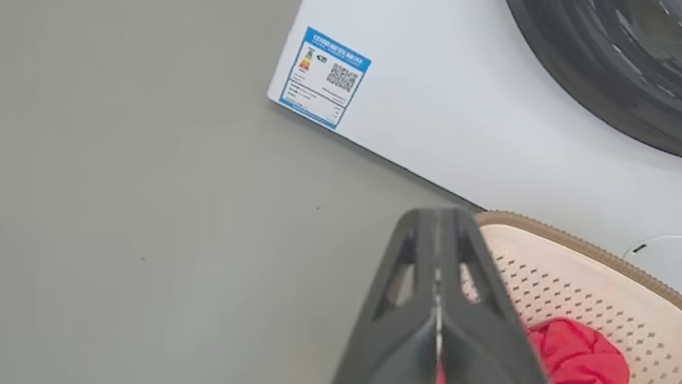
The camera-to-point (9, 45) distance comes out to 648 mm.
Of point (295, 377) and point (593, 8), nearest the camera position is point (593, 8).
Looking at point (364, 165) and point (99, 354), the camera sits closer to point (99, 354).
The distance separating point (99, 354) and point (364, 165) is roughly 320 mm.
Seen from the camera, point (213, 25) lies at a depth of 748 mm.
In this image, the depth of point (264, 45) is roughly 757 mm.
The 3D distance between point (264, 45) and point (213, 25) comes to 62 mm.
